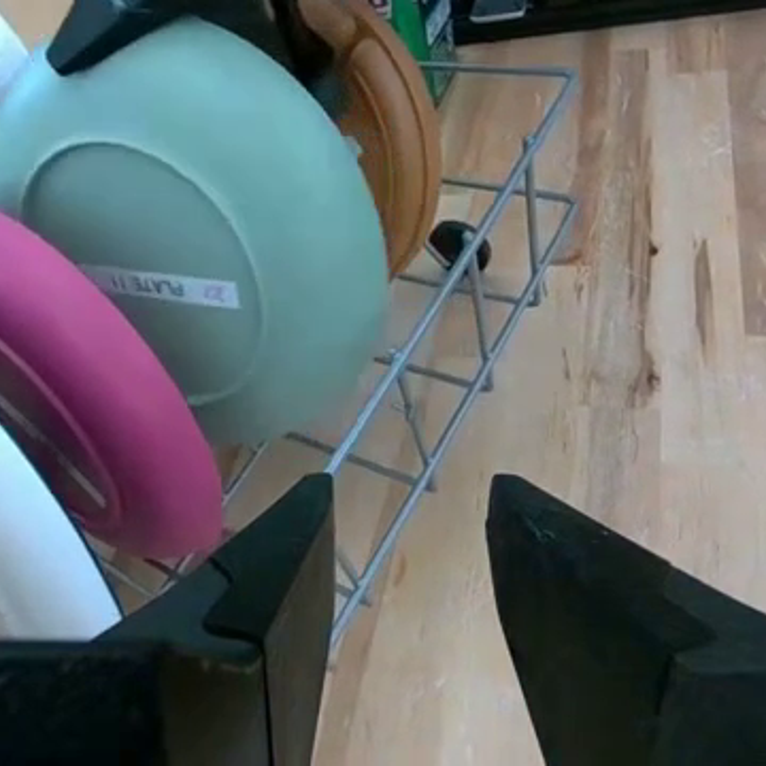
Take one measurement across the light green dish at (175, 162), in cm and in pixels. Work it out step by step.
Real span ≈ 16.3 cm
Edge pixels: (79, 73), (358, 374)
Apparent span = sqrt((358 - 79)^2 + (374 - 73)^2) = 410 px
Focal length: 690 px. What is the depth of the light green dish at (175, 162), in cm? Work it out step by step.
Depth = focal length * real span / apparent span = 690 * 16.3 / 410 = 27.4 cm
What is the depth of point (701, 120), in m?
0.53
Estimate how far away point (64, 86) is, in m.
0.26
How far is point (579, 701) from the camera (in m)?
0.07
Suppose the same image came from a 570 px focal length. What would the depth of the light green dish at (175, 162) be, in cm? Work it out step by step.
Depth = focal length * real span / apparent span = 570 * 16.3 / 410 = 22.7 cm
